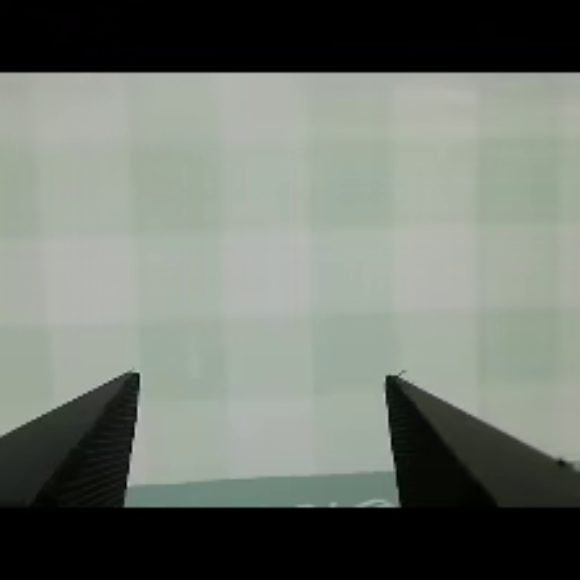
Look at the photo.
how much farther is point <192, 89> compared to point <24, 469>
Use cm. No need to be exact. Leave out the unit.
=> 19
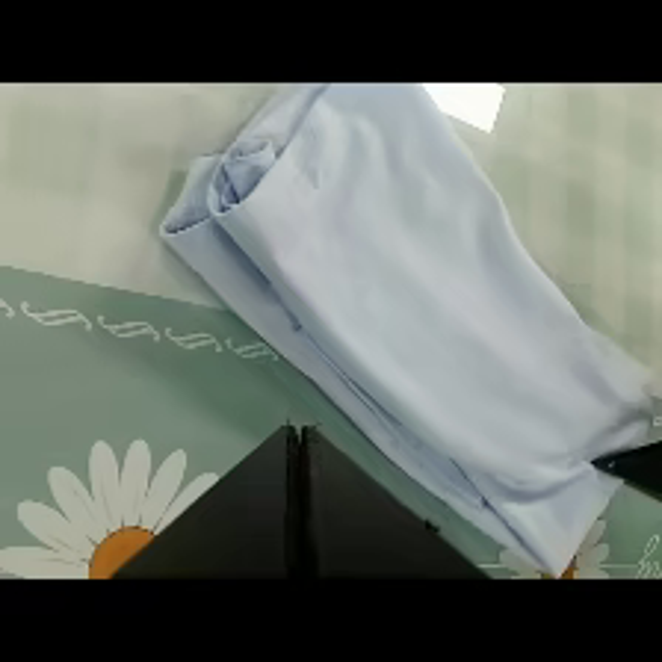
how much farther is point <503, 282> compared to point <181, 152>
Use cm. No need to be exact. Leave out the unit.
=> 12
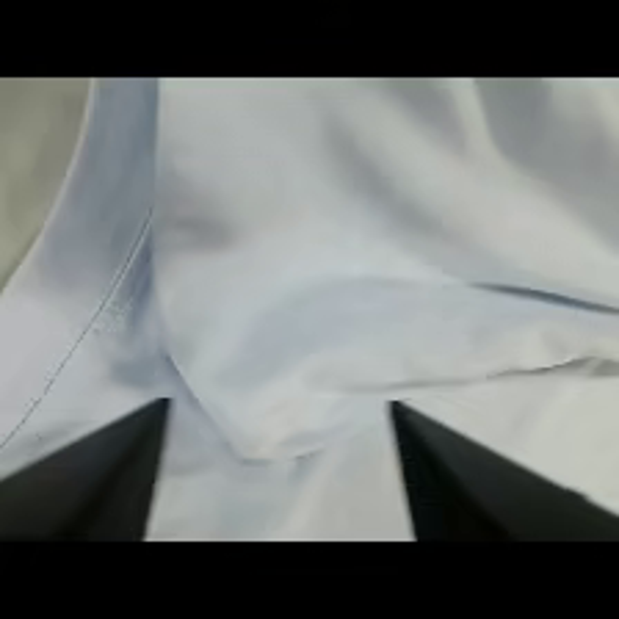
how much farther is point <473, 194> compared to point <87, 341>
Use cm. No need to be exact. Leave out the unit.
=> 5
